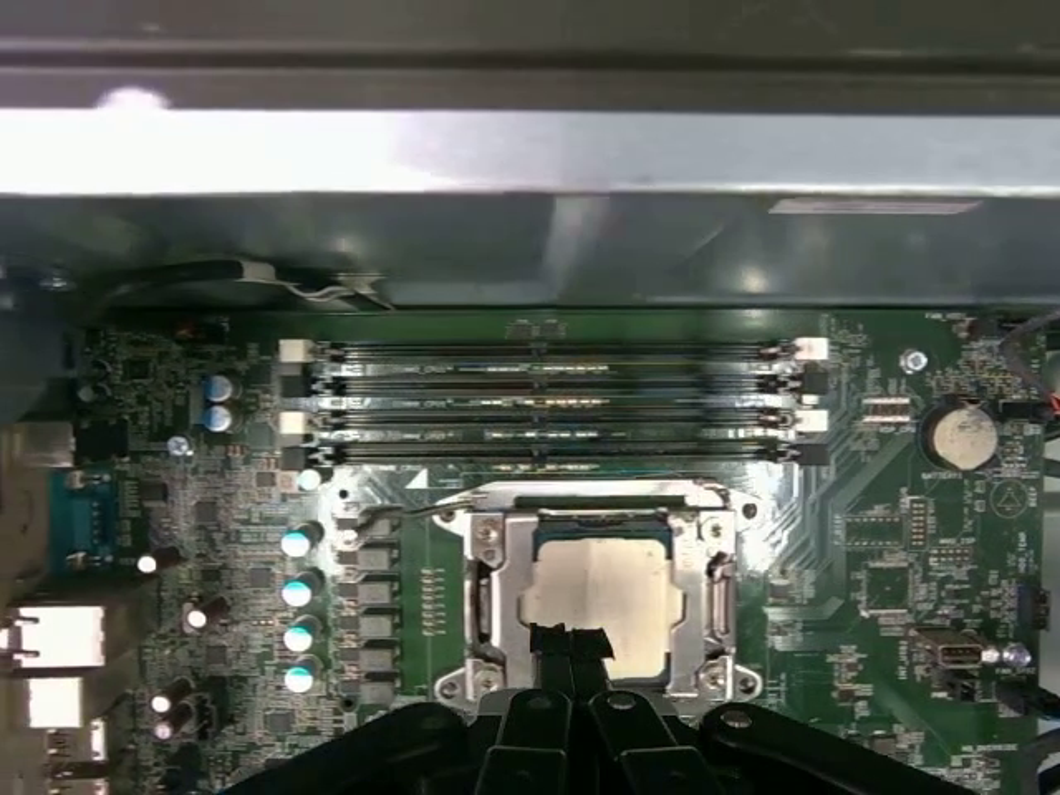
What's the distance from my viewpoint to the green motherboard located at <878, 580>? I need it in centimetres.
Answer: 21.0 cm
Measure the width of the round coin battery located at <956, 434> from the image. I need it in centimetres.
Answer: 2.4 cm
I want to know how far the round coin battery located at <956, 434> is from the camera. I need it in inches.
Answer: 8.0 in
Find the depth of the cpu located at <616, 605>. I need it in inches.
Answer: 7.9 in
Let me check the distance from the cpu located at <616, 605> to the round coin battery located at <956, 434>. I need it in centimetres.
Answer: 11.9 cm
